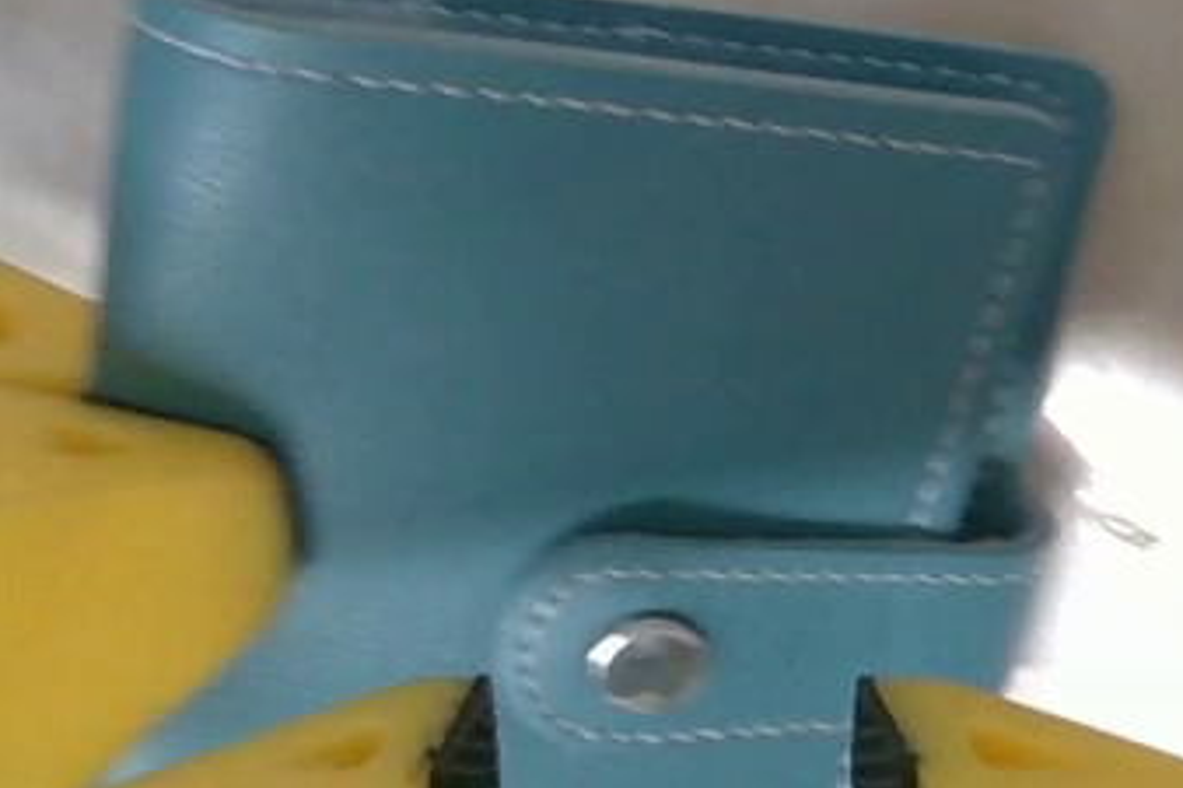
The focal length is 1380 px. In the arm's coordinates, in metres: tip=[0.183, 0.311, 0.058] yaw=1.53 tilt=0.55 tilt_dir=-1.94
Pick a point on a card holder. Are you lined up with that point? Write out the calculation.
Card holder: at (600, 299)
Spot straight below the gripper: (853, 551)
Error right in the picture ≈ -0.016 m
Error up in the picture ≈ 0.024 m
Picture right, in the arm's axes = (cos(yaw), sin(yaw)) = (cos(1.53), sin(1.53)) = (0.041, 0.999)
Picture up, in the arm's axes = (-sin(yaw), cos(yaw)) = (-0.999, 0.041)
Move = error right · picture right + error up · picture up = -0.016 · (0.041, 0.999) + 0.024 · (-0.999, 0.041) = (-0.025, -0.015) m
New position = tip + move = (0.183, 0.311) + (-0.025, -0.015) = (0.158, 0.296) m
Length of the move = √((-0.025)² + (-0.015)²) = 0.029 m
Lined up (within 0.02 m)? 0.029 ≥ 0.02, so no
